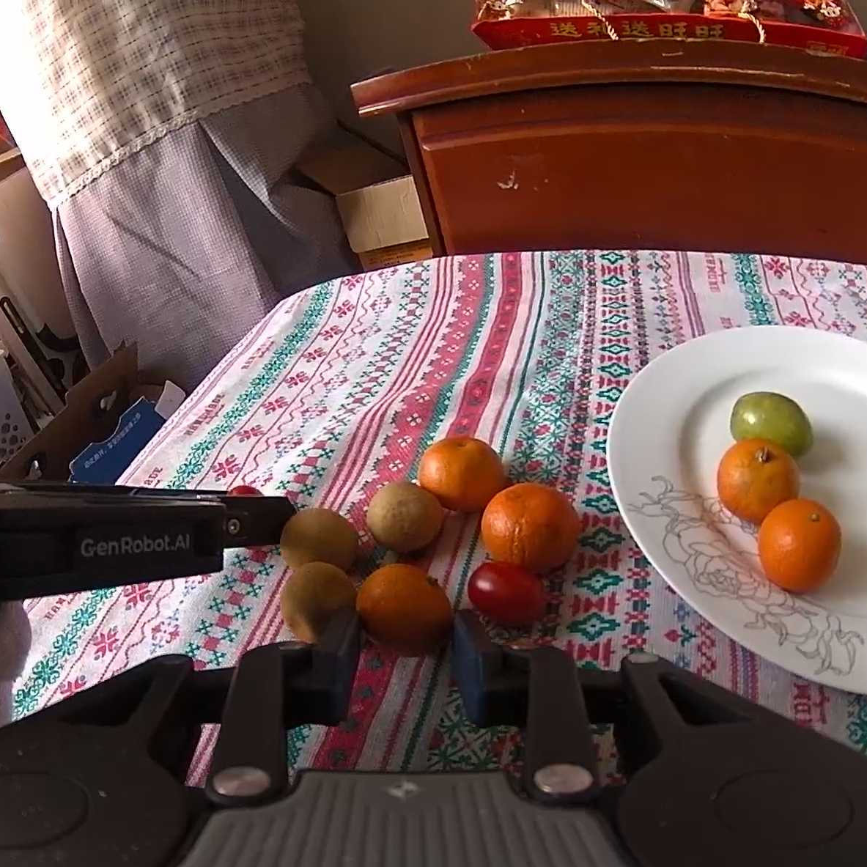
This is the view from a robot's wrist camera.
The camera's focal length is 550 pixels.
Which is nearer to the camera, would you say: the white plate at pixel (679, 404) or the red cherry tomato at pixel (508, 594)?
Of the white plate at pixel (679, 404) and the red cherry tomato at pixel (508, 594), the lower depth value goes to the red cherry tomato.
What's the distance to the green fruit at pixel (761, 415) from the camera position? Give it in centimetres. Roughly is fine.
The z-distance from the camera to the green fruit at pixel (761, 415) is 17 cm.
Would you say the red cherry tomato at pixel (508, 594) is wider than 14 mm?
yes
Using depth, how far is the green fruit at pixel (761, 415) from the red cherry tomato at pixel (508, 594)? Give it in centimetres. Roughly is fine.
The straight-line distance between the green fruit at pixel (761, 415) and the red cherry tomato at pixel (508, 594) is 12 cm.
